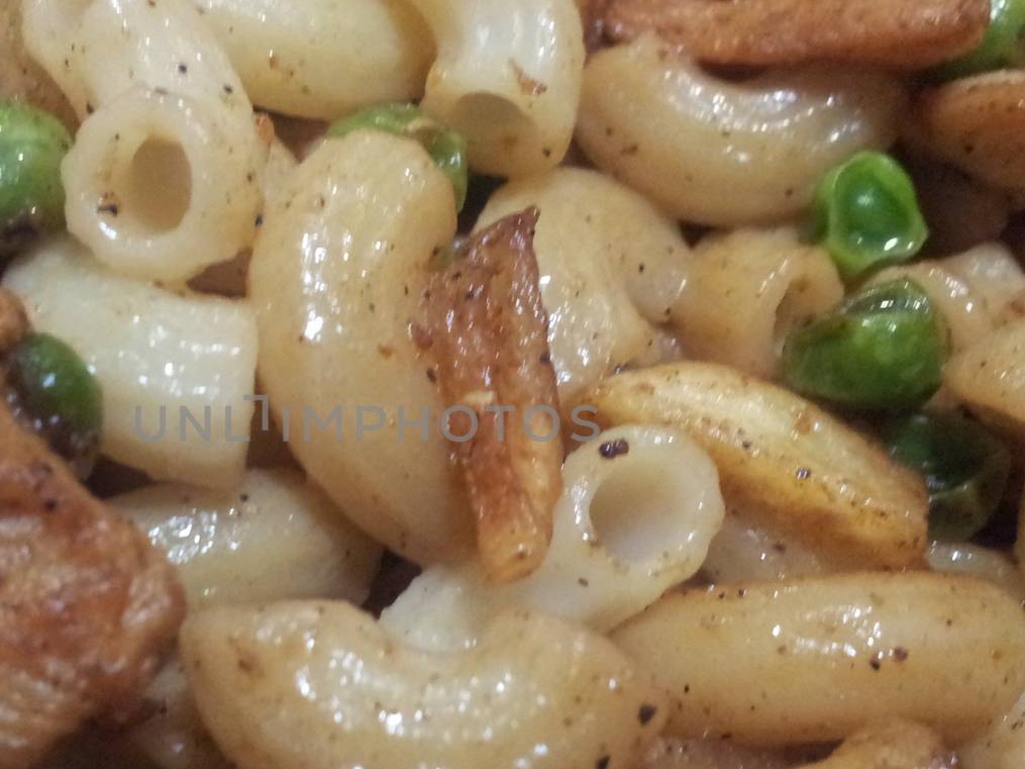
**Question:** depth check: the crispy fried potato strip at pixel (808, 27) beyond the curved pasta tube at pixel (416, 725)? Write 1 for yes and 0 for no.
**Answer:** 1

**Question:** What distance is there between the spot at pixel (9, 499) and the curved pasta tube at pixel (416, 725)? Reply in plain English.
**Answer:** roughly 2.3 cm

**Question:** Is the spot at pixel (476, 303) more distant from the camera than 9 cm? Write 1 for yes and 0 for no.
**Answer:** 1

